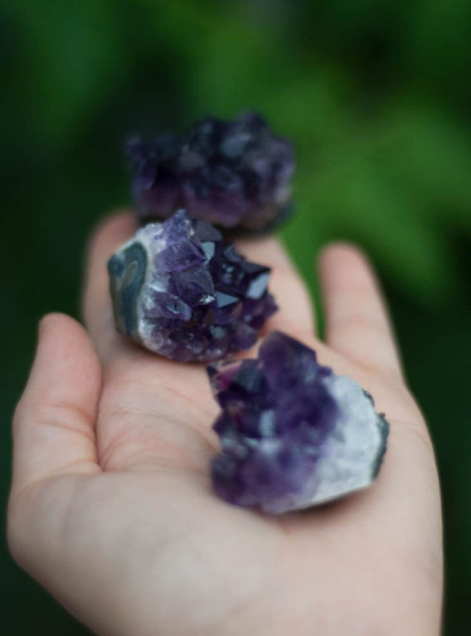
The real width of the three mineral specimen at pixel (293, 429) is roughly 35mm.
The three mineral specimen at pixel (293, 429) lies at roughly 216mm from the camera.
